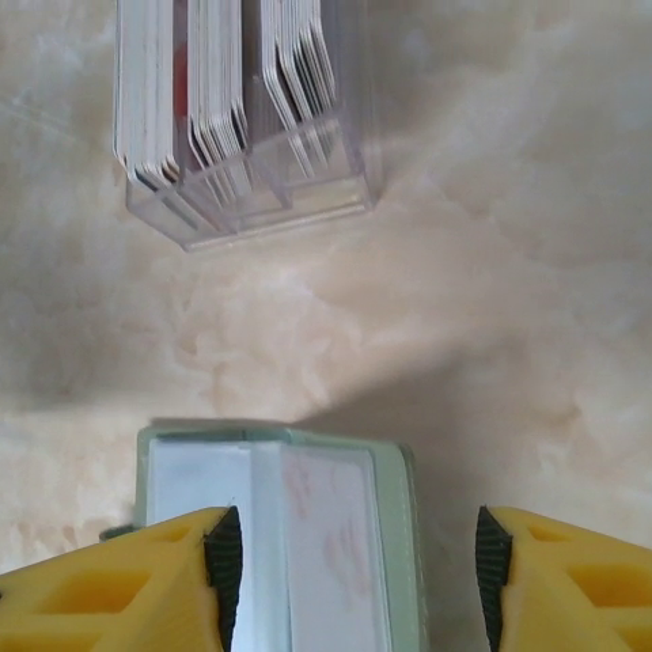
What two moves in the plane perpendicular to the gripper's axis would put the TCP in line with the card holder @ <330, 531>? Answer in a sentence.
To center the card holder @ <330, 531> on the tool axis, the gripper moves 0.9 cm to the left and 6.7 cm down.
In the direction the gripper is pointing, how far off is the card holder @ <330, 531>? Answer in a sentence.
Projected onto the approach axis, the distance from the fingertips to the card holder @ <330, 531> comes to 6.5 cm.
